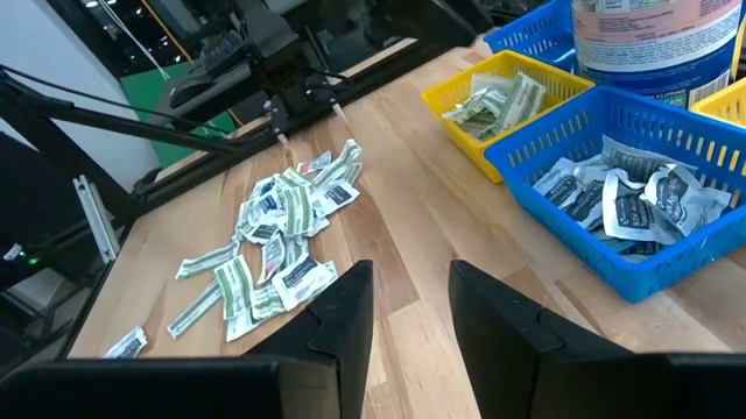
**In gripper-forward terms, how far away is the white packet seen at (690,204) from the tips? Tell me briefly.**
12.0 centimetres from the fingertips.

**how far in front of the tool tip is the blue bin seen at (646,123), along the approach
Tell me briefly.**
17.9 centimetres in the pointing direction.

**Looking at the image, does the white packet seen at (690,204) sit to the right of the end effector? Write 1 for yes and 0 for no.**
1

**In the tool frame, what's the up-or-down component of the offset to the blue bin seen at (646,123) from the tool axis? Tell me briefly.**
Roughly 1.9 centimetres up.

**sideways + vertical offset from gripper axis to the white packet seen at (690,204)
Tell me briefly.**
Move the gripper 18.0 centimetres right and 2.2 centimetres down.

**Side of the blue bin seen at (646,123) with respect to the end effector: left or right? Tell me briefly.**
Confirmed: right.

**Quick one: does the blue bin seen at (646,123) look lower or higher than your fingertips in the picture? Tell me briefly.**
The blue bin seen at (646,123) is higher in the picture.

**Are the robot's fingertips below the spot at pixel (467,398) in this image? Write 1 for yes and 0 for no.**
0.

